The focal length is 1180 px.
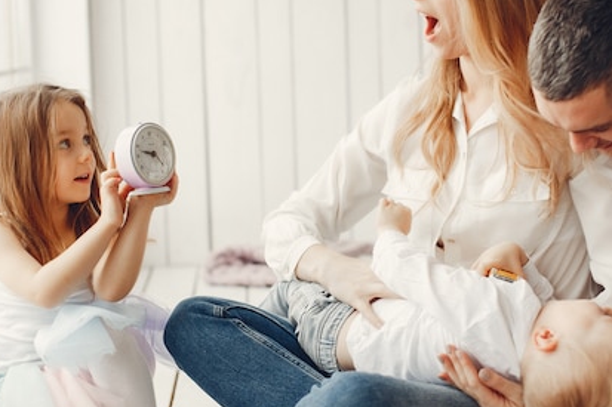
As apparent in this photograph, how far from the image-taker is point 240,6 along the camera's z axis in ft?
12.7

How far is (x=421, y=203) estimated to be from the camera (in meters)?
2.17

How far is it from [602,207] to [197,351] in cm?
76

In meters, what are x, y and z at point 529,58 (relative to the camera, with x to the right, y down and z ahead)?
(0.34, -0.22, 1.77)

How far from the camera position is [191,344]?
7.03 ft

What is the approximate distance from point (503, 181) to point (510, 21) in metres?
0.28

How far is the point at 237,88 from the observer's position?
391 centimetres

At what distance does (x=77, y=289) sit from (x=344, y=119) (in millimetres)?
1954

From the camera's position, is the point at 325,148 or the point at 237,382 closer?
the point at 237,382

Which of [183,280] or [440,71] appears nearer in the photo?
[440,71]

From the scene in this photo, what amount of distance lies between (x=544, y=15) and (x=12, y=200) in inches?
38.4

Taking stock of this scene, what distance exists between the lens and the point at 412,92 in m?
2.29

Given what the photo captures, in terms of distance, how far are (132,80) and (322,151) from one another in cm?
67

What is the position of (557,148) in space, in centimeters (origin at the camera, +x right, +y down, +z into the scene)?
(43, -9, 204)

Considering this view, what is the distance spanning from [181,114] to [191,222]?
1.20 feet

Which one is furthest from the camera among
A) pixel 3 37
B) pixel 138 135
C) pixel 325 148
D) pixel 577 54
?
pixel 325 148

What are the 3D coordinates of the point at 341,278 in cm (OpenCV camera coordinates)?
(6, 13, 208)

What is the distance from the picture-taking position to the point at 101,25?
385 cm

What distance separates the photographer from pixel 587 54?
170 cm

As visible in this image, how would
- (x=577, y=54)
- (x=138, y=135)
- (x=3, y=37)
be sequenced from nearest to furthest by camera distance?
(x=577, y=54) < (x=138, y=135) < (x=3, y=37)

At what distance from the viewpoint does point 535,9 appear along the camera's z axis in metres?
2.10

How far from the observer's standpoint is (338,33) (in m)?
3.88

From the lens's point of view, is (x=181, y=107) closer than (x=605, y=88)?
No
